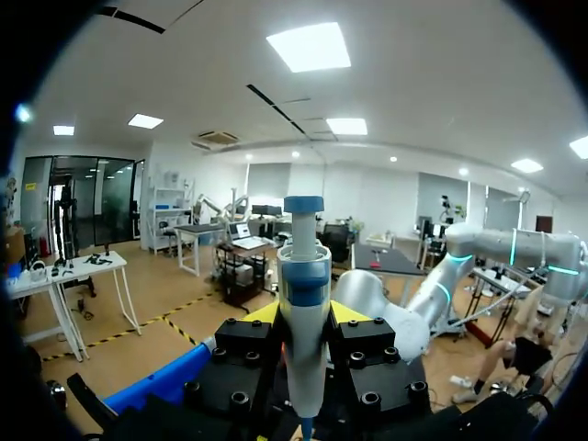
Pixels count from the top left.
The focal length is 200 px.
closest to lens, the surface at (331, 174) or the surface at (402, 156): the surface at (402, 156)
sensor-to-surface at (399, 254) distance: 2.34 m
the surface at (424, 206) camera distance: 4.57 m
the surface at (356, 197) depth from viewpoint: 5.11 m
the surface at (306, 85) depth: 1.75 m
